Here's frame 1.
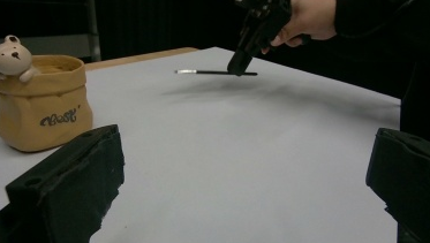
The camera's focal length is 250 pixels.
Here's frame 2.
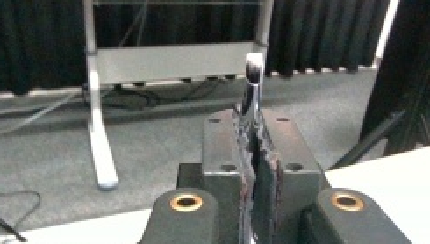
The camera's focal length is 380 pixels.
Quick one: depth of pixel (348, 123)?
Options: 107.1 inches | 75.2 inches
75.2 inches
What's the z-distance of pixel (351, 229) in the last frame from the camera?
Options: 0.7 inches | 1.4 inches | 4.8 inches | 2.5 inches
2.5 inches
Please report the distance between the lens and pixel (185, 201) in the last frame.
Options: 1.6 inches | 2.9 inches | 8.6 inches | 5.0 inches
2.9 inches
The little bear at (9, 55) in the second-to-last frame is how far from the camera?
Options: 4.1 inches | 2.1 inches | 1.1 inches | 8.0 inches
8.0 inches
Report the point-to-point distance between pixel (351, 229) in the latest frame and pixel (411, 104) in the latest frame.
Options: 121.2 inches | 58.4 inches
58.4 inches
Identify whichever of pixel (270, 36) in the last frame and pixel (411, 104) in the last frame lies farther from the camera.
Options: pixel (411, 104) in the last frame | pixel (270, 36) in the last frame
pixel (270, 36) in the last frame
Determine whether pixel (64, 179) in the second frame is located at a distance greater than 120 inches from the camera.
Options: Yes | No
No
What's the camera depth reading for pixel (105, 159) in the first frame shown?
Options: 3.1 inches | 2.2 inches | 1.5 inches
3.1 inches
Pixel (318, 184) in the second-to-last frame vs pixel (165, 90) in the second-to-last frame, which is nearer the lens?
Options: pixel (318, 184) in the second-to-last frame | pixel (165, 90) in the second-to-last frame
pixel (318, 184) in the second-to-last frame
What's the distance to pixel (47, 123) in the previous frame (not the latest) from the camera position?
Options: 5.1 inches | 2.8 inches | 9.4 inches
9.4 inches
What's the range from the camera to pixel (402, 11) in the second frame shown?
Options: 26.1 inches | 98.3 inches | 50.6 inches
50.6 inches
